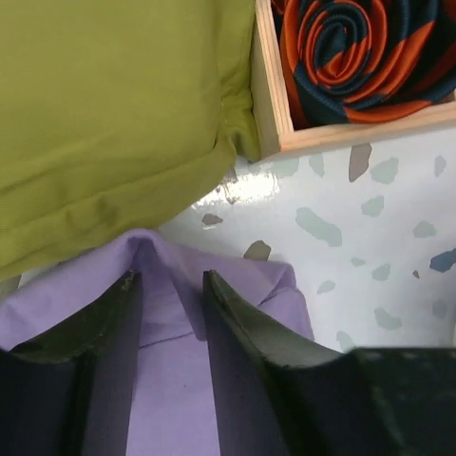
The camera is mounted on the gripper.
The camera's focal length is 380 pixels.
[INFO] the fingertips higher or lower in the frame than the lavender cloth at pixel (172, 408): higher
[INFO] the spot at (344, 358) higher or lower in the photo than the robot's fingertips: lower
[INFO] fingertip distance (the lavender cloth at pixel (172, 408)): 9.5 cm
